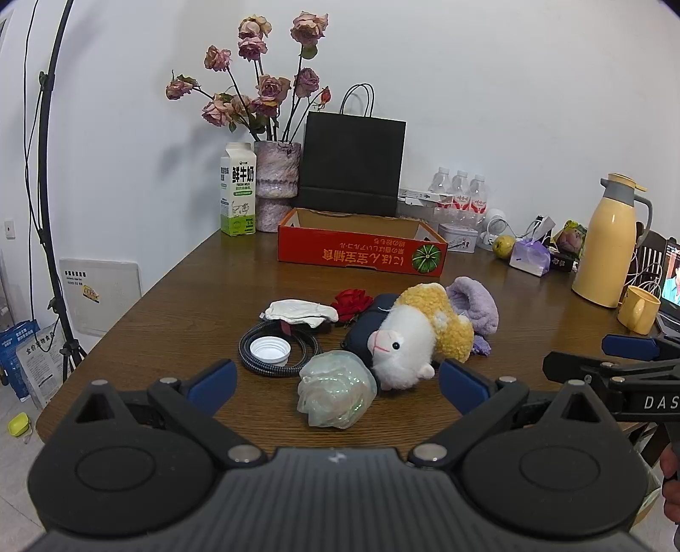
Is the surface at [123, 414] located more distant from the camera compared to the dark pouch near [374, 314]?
nope

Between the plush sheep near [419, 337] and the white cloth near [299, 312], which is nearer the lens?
the plush sheep

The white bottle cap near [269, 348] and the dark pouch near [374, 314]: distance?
13.1 cm

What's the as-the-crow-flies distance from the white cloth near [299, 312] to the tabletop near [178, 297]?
21.5 cm

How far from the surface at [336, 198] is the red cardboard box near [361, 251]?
26.1 cm

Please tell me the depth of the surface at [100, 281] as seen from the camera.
94.2 cm

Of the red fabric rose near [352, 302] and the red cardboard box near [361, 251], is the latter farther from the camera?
yep

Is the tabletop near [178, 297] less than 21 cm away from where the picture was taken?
nope

